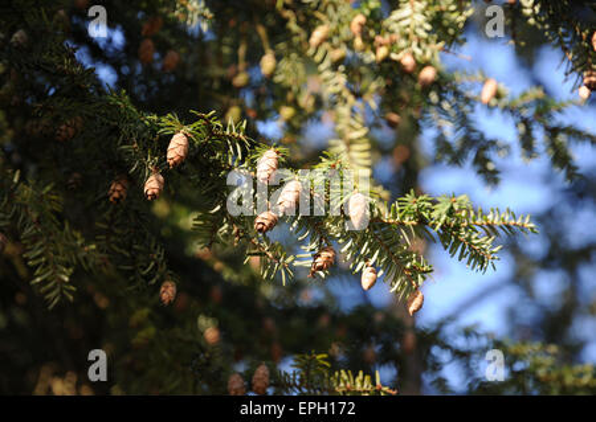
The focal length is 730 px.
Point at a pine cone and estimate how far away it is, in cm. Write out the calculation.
Pixel: (178, 150)
Edges: (172, 167), (182, 132)
Size in pixels = √((182 − 172)² + (167 − 132)²) = 36 px
True size ≈ 2.2 cm
Distance from the camera = focal length × true size ÷ size in pixels = 730 × 2.2 ÷ 36 = 44.6 cm
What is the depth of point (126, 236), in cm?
56.8
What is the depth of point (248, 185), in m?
0.476
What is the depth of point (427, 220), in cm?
46.8
